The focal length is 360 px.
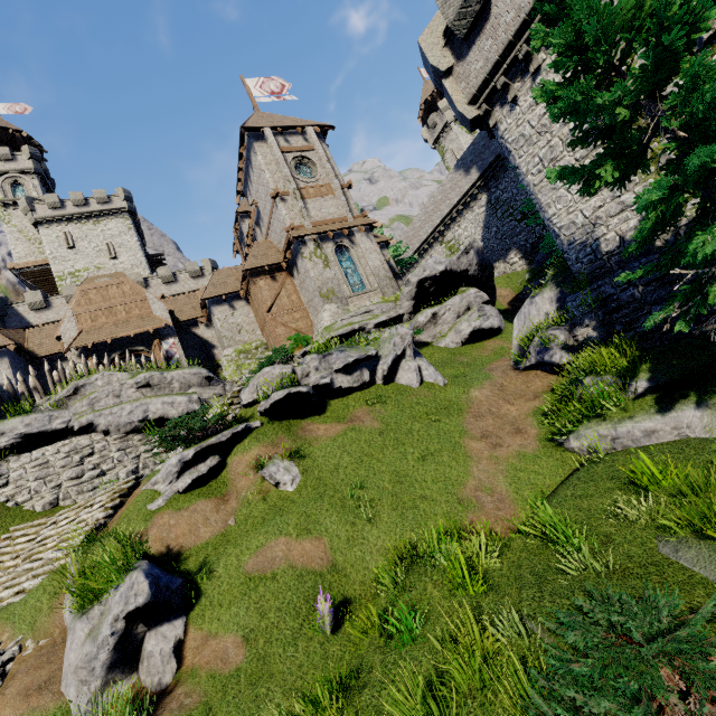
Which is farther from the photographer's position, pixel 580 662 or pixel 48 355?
pixel 48 355

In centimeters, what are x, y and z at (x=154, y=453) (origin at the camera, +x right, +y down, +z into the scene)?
(-634, 298, 1117)

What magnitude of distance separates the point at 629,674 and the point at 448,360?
14529 millimetres

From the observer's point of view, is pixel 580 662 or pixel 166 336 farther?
pixel 166 336

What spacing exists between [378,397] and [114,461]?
37.7 ft

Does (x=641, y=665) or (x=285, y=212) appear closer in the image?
(x=641, y=665)

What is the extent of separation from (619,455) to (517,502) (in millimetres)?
2477

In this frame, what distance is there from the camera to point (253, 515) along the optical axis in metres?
9.53

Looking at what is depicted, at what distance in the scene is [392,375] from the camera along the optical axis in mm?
15016

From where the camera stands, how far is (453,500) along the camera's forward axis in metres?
9.12

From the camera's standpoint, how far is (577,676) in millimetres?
3900

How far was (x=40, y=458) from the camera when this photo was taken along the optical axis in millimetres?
14102

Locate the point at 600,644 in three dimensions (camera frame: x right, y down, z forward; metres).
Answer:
(2.62, 3.11, 3.88)

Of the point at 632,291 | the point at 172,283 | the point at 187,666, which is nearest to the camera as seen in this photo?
the point at 187,666

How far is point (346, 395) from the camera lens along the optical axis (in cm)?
1420

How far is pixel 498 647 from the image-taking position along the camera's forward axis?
513 cm

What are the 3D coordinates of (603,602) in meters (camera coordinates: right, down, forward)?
(3.06, 3.04, 4.46)

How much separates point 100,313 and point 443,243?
96.5ft

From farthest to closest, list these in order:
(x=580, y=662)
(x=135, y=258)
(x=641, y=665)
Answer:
1. (x=135, y=258)
2. (x=580, y=662)
3. (x=641, y=665)

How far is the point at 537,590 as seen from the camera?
18.8ft

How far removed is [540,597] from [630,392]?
238 inches

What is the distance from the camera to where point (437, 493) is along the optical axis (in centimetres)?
938

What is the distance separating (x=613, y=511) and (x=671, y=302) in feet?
13.5
